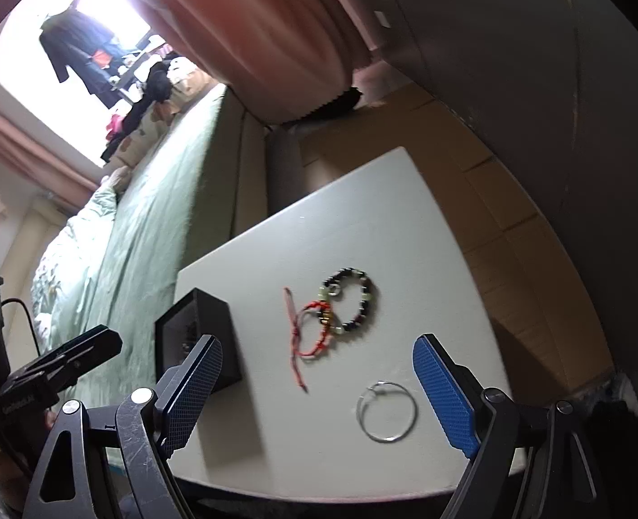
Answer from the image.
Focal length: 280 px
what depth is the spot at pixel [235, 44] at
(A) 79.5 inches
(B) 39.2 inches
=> (B)
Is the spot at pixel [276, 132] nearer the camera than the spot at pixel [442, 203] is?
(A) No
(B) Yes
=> (A)
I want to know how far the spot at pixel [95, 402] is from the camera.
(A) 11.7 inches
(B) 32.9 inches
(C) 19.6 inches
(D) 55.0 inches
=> (C)
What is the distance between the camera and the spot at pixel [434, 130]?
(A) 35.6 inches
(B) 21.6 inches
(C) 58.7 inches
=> (A)
